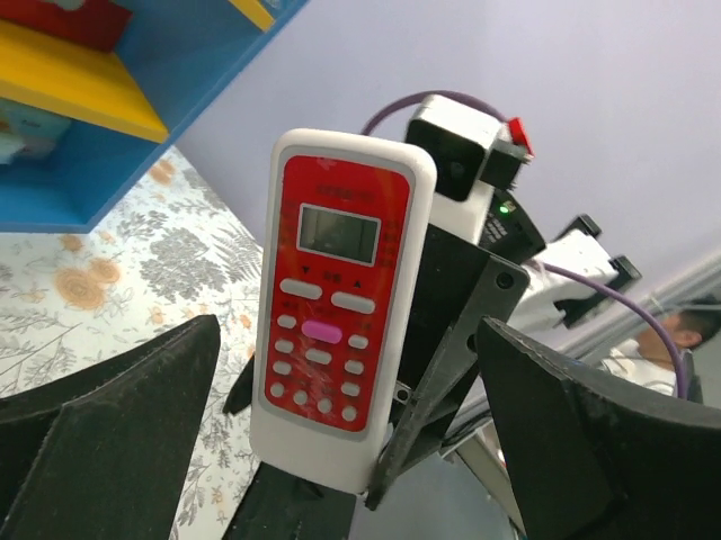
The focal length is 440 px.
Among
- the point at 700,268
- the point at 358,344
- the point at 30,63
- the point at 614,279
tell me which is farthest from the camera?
the point at 700,268

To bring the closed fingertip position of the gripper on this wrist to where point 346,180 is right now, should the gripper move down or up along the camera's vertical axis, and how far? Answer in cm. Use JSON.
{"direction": "up", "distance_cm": 4.5}

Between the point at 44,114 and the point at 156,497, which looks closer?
the point at 156,497

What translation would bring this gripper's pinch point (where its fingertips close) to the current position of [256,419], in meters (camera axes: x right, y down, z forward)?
(-0.035, 0.037, 0.018)

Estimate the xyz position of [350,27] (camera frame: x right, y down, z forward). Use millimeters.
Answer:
(-1, -385, 684)

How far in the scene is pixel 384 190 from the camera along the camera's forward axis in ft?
0.414

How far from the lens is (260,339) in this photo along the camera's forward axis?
15.6cm

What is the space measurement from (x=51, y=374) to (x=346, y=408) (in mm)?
279

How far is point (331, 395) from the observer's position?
0.155 metres

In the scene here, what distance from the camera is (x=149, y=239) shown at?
1.694ft

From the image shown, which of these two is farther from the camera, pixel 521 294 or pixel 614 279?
pixel 614 279

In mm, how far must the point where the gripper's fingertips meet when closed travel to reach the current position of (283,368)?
28

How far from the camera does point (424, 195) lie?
0.127 m

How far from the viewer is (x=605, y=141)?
67.7 centimetres

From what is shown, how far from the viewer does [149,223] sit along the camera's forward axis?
1.758 ft

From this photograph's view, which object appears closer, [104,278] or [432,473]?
[104,278]

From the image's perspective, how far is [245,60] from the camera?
1.200ft

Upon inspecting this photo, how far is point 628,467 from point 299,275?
0.326ft

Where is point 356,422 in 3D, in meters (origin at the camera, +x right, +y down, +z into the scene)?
(0.002, 0.052, 0.155)

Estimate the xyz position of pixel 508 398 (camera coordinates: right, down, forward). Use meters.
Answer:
(0.043, 0.034, 0.120)

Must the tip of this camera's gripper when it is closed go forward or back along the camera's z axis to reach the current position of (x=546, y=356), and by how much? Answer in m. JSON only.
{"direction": "back", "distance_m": 0.044}

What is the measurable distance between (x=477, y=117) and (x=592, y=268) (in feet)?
1.030

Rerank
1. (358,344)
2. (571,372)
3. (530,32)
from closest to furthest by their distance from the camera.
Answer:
(571,372) → (358,344) → (530,32)

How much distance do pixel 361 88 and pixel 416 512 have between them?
2.109ft

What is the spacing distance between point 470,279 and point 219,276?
43.6 centimetres

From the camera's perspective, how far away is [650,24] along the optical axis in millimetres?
625

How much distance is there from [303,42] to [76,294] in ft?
1.728
